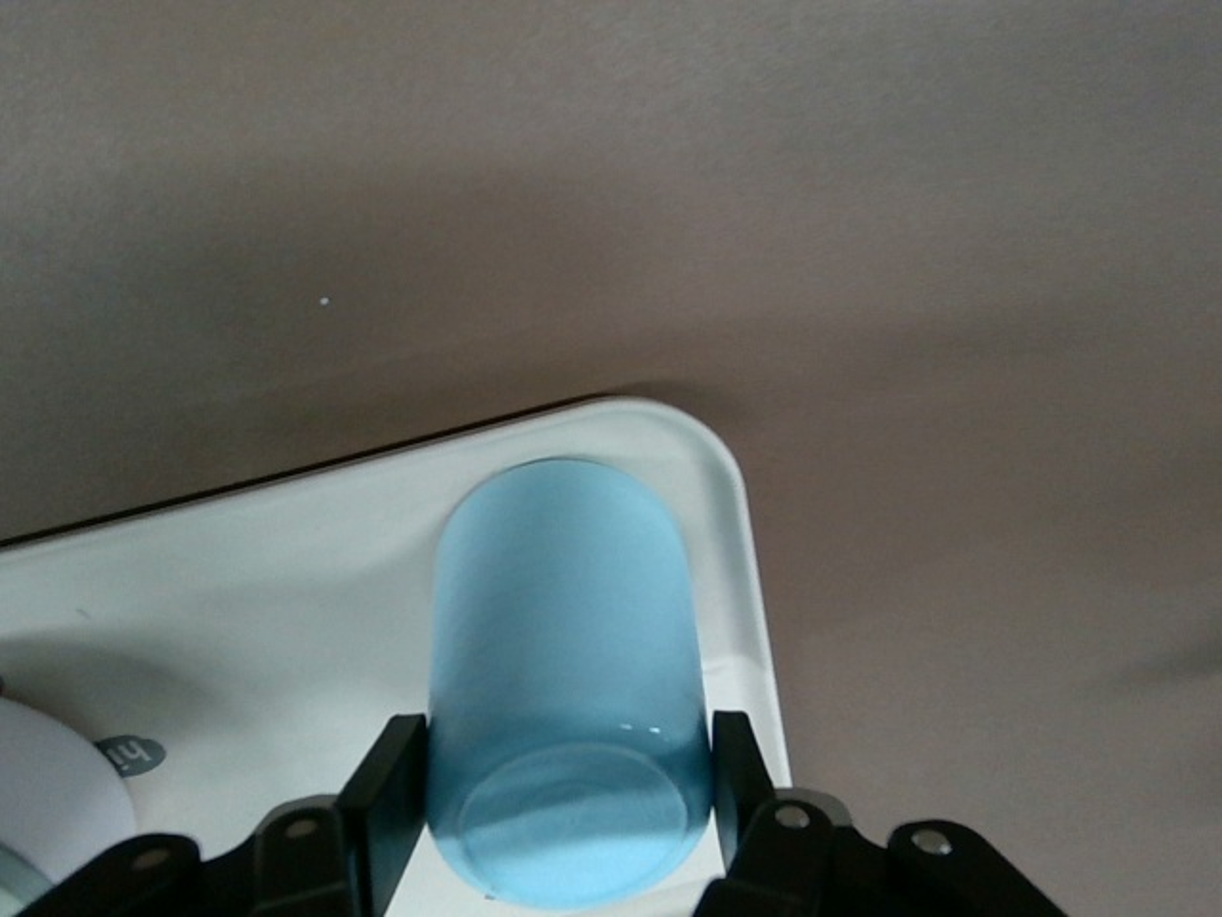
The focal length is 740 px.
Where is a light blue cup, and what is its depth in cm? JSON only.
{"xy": [569, 778], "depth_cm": 13.0}
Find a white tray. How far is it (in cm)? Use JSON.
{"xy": [243, 629], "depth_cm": 21.2}
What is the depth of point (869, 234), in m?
0.191
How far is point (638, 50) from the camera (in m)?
0.167
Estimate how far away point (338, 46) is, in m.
0.159
